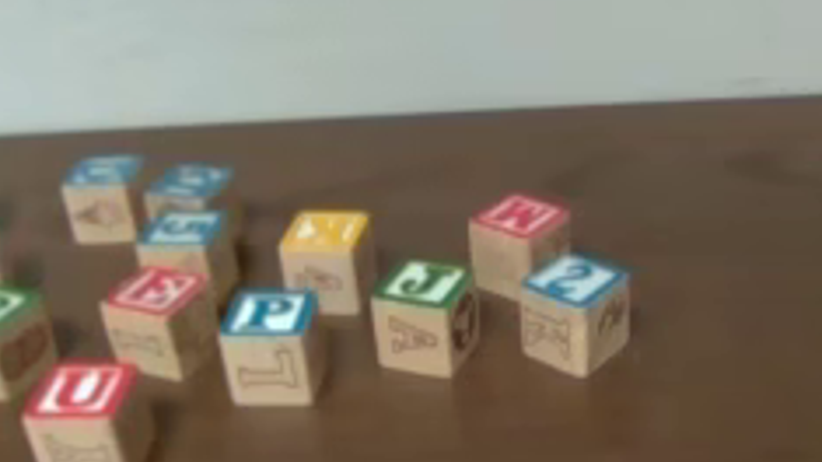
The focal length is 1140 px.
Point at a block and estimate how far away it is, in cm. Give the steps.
Location: (92, 428)
Edge pixels: (26, 427), (152, 427)
Size in the image = 152 − 26 = 126 px
True size ≈ 3.9 cm
Depth = focal length × true size / size in the image = 1140 × 3.9 / 126 = 35.3 cm
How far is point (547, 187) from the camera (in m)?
0.541
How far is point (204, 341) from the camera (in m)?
0.429
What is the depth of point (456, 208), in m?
0.526
